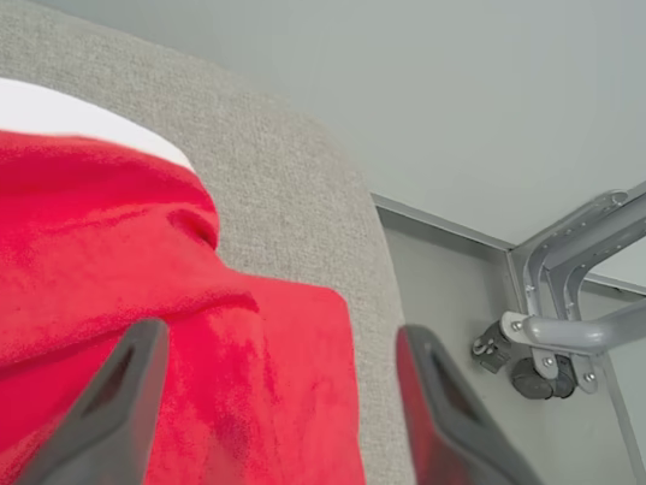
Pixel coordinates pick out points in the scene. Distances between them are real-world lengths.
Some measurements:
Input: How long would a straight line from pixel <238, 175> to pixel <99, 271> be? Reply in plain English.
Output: About 5.1 inches apart.
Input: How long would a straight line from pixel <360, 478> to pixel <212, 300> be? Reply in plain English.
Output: About 3.3 inches apart.
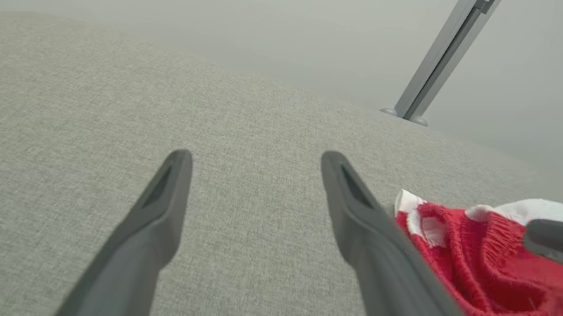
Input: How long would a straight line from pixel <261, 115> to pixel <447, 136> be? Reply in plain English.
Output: About 9.6 inches apart.
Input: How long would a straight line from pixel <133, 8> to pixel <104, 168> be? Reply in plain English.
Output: About 22.9 inches apart.
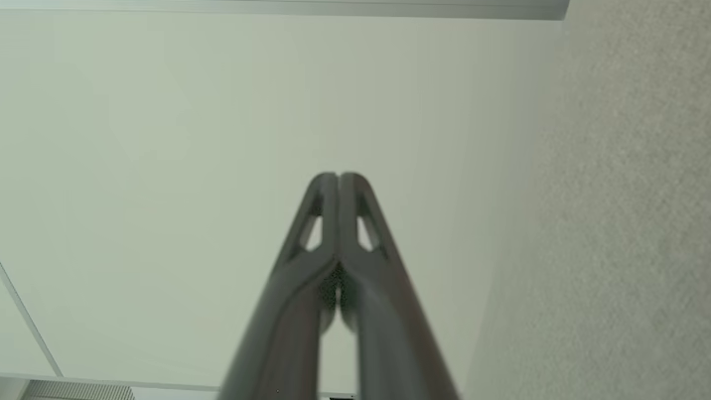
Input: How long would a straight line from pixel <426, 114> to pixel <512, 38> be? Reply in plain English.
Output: About 6.5 inches apart.
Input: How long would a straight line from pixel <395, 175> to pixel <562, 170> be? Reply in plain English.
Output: About 19.0 inches apart.
